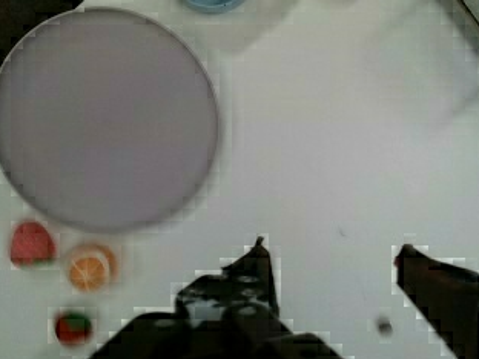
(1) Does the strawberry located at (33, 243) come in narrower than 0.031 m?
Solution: Nope.
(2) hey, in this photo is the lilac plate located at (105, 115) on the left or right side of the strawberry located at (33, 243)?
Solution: Right.
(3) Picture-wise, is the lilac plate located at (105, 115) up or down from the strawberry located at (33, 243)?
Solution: Up.
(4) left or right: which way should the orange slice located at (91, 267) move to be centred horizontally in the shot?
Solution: Right.
